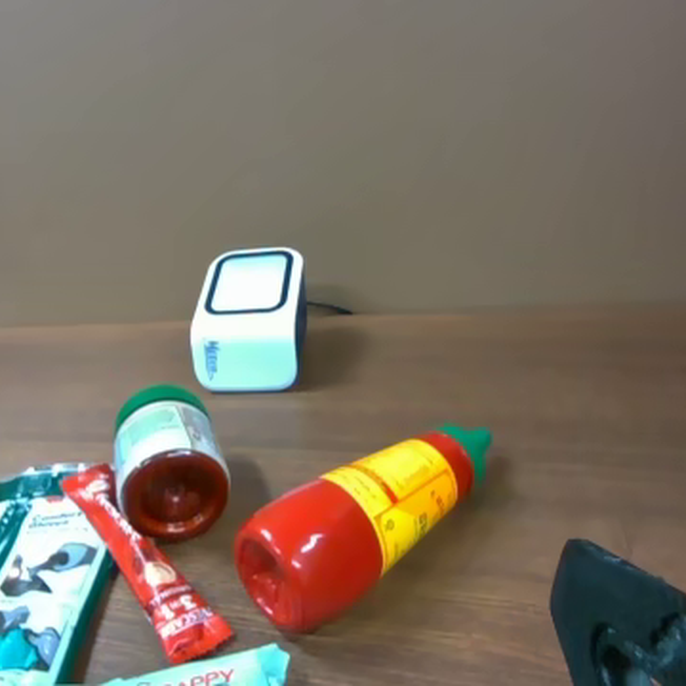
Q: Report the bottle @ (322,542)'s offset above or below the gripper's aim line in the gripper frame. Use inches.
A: 5.0 inches down.
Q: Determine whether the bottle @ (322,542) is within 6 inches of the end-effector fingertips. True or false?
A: False.
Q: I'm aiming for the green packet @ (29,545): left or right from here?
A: Left.
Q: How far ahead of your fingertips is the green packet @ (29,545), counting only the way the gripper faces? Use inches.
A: 8.1 inches.
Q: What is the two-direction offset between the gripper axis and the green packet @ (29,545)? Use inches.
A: 5.3 inches to the left; 7.4 inches down.
